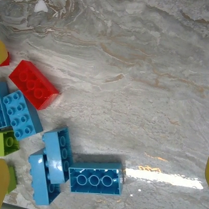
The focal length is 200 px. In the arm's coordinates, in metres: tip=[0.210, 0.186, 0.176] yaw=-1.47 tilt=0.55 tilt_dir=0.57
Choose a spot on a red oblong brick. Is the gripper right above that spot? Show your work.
Red oblong brick: at (33, 83)
Where the gripper would land: (141, 124)
Offset right in the picture ≈ -0.137 m
Offset up in the picture ≈ 0.054 m
Picture right, in the arm's axes = (cos(yaw), sin(yaw)) = (cos(-1.47), sin(-1.47)) = (0.101, -0.995)
Picture up, in the arm's axes = (-sin(yaw), cos(yaw)) = (0.995, 0.101)
Move = offset right × picture right + offset up × picture up = -0.137 × (0.101, -0.995) + 0.054 × (0.995, 0.101) = (0.040, 0.142) m
Goal = tip + move = (0.210, 0.186) + (0.040, 0.142) = (0.250, 0.328) m
Length of the move = √(0.040² + 0.142²) = 0.148 m
Lined up (within 0.02 m)? 0.148 ≥ 0.02, so no
